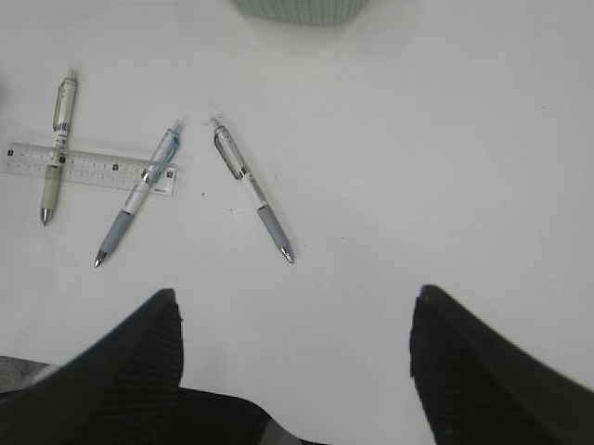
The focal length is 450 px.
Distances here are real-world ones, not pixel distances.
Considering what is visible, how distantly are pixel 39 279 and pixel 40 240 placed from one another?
0.035 m

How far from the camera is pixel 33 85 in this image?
0.439 metres

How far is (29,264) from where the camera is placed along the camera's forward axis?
16.57 inches

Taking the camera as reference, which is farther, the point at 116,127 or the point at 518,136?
the point at 116,127

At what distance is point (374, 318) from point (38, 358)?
0.987ft

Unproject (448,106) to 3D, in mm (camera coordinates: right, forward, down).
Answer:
(132, 402, -87)

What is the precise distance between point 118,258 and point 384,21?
32.3 cm

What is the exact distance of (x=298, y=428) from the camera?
38.5cm

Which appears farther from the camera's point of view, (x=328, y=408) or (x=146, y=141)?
(x=146, y=141)

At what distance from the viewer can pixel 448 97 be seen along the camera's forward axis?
40.3cm

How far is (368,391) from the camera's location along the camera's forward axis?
1.256 ft

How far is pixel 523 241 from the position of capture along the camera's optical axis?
38.4 cm

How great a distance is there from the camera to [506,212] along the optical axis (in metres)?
0.388

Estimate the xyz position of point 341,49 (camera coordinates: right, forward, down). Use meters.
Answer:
(0.039, 0.417, -0.142)

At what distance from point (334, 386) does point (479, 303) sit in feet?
0.458

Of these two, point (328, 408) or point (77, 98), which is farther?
point (77, 98)

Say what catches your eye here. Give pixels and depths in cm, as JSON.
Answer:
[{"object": "white-grey pen", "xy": [251, 188], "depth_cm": 40.2}, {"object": "blue-grey pen", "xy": [137, 195], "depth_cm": 41.0}]

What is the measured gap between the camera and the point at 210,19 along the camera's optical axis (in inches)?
16.98
